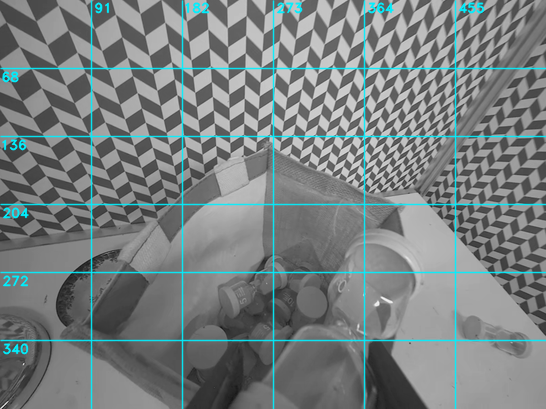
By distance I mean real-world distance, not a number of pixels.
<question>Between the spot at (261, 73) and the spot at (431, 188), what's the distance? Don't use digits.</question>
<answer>Sixty-six centimetres</answer>
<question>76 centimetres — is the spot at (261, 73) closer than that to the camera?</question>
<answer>Yes</answer>
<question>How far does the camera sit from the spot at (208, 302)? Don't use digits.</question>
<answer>Thirty-three centimetres</answer>
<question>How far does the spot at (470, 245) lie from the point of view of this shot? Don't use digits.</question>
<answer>Sixty-five centimetres</answer>
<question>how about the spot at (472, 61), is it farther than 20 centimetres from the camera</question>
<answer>Yes</answer>
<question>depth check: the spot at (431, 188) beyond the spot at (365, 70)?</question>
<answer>Yes</answer>
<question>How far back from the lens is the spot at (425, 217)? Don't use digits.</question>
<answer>Sixty-three centimetres</answer>
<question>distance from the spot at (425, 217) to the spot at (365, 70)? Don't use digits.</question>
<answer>Forty-two centimetres</answer>
